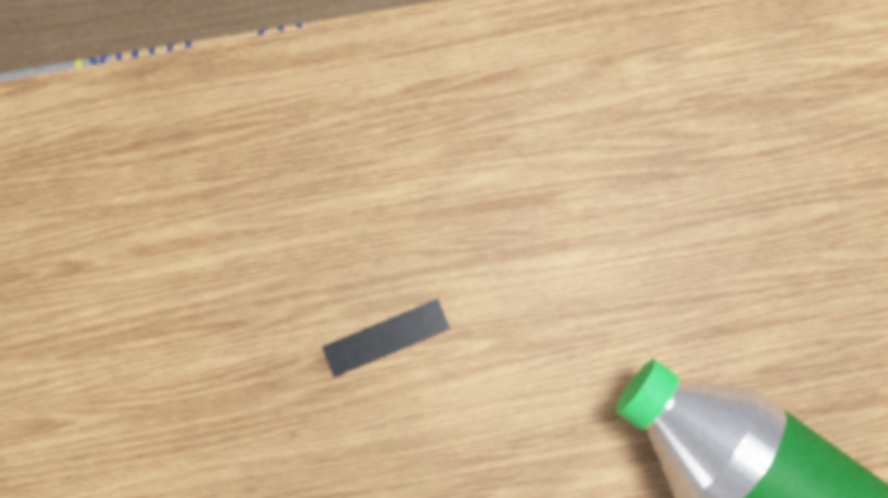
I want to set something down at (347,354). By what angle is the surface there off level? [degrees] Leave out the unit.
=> 0
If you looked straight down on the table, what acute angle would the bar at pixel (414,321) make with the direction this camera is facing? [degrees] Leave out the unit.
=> 63
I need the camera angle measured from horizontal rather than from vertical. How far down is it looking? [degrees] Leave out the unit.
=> 84
